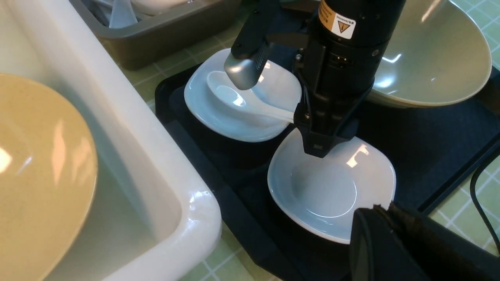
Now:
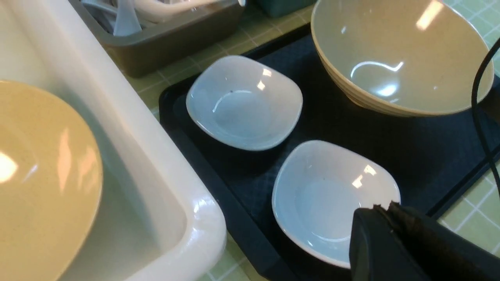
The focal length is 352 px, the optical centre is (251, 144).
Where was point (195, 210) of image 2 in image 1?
[190, 201]
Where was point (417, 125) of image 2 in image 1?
[415, 117]
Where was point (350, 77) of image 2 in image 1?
hidden
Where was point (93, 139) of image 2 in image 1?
[88, 131]
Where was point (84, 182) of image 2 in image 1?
[79, 174]
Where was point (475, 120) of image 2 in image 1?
[473, 112]
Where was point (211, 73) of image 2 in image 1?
[208, 65]
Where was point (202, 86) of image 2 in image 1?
[198, 79]
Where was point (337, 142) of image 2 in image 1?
hidden
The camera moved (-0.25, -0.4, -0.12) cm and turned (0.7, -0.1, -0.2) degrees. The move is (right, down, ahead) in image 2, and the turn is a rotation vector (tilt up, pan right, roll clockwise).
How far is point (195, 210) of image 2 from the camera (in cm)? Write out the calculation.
Match in image 1: (190, 201)
Lens distortion: small
Corrected for the turn = (190, 201) rotated by (-0.7, 0.1, 0.2) degrees = (190, 205)
Parallax in x = 190 − 195 = -5 px, too small to triangulate
Depth by eye ≈ 22.2 cm
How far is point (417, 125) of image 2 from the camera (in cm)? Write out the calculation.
Match in image 1: (415, 117)
Lens distortion: small
Corrected for the turn = (415, 117) rotated by (-0.7, 0.1, 0.2) degrees = (416, 122)
Parallax in y = 122 − 125 = -3 px, too small to triangulate
Depth by eye ≈ 46.3 cm
